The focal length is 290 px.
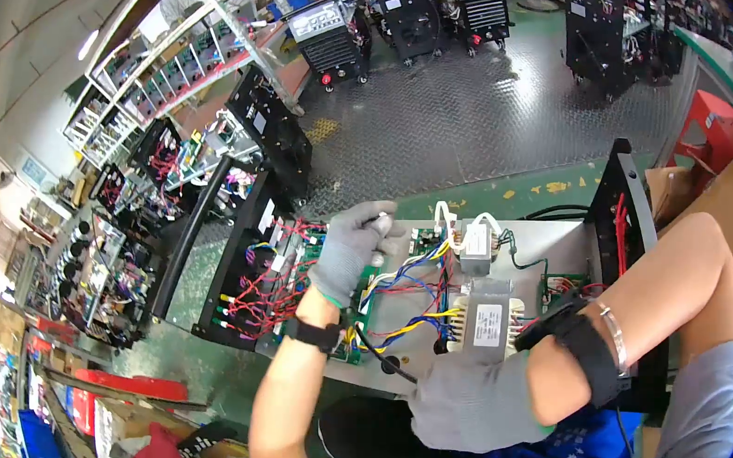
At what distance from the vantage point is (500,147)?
1041 mm

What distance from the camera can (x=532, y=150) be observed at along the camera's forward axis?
0.982 meters

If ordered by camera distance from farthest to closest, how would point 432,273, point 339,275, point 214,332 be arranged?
point 432,273, point 214,332, point 339,275

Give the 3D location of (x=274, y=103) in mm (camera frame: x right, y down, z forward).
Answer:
(-349, -485, 986)

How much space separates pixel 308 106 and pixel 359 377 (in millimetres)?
1688

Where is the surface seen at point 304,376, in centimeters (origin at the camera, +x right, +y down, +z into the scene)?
(-6.5, 15.8, 27.3)

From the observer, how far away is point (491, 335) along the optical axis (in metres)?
0.292

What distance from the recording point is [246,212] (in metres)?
0.426

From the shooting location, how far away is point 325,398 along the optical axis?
399 mm

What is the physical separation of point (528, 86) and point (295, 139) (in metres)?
1.221

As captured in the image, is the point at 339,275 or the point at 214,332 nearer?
the point at 339,275

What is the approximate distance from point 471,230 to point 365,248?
0.181m

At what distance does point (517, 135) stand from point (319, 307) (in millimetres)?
1137

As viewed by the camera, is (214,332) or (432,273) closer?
(214,332)

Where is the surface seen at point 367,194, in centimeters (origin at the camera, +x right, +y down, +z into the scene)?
(0.3, -14.3, 116.4)

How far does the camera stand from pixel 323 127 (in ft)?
5.001

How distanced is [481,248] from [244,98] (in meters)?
0.849

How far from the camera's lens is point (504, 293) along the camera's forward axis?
0.314 meters

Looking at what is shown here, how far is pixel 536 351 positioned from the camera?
0.497 feet

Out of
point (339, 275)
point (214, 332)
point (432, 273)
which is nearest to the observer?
point (339, 275)

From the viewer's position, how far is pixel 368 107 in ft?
4.837

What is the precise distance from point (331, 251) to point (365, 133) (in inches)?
46.67
